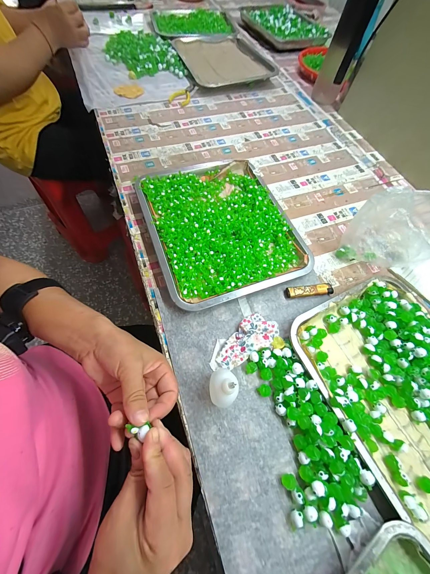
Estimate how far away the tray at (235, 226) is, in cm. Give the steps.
Endpoints: (168, 292), (307, 246)
Actual span ≈ 28.3 cm
Span in pixels = √((307 - 168)² + (292 - 246)²) = 146 px
Focal length ≈ 220 px
Distance = focal length × actual span / span in pixels = 220 × 28.3 / 146 = 42.6 cm
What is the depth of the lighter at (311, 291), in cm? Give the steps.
Endpoints: (284, 293), (333, 288)
Actual span ≈ 8.6 cm
Span in pixels = √((333 - 284)² + (293 - 288)²) = 49 px
Distance = focal length × actual span / span in pixels = 220 × 8.6 / 49 = 38.6 cm
